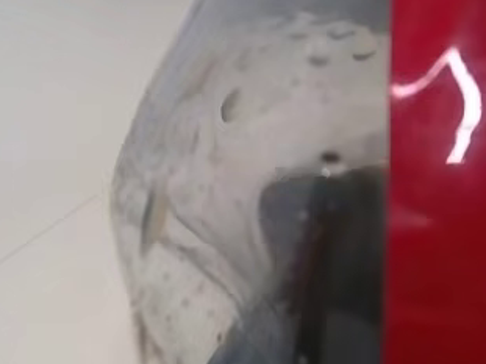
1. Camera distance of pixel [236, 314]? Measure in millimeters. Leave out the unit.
127
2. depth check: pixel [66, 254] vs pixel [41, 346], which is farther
pixel [66, 254]
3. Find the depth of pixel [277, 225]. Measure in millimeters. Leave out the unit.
142
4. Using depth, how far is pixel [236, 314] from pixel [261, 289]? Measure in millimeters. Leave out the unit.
7
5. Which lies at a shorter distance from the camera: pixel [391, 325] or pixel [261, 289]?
pixel [391, 325]
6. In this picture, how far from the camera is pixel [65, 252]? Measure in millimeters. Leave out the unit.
316
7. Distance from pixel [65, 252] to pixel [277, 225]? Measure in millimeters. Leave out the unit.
199
